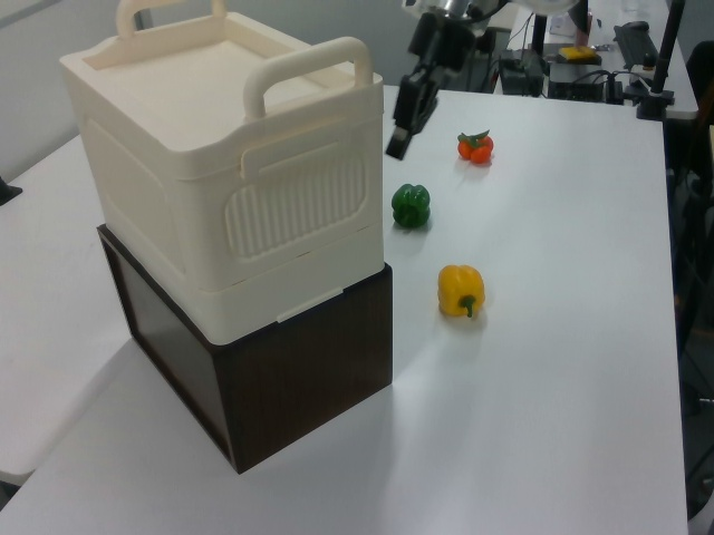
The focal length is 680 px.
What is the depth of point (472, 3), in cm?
82.1
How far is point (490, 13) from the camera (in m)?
0.843
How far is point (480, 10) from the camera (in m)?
0.828
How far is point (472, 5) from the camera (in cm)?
82.2
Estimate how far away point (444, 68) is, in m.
0.850
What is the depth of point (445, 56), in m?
0.838
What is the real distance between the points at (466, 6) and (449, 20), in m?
0.028
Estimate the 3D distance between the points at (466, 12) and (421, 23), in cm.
6.2
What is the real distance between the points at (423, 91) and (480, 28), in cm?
10.3
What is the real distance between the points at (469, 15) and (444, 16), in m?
0.031
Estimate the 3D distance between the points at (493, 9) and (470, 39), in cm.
4.7
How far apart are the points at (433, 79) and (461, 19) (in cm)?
7.8
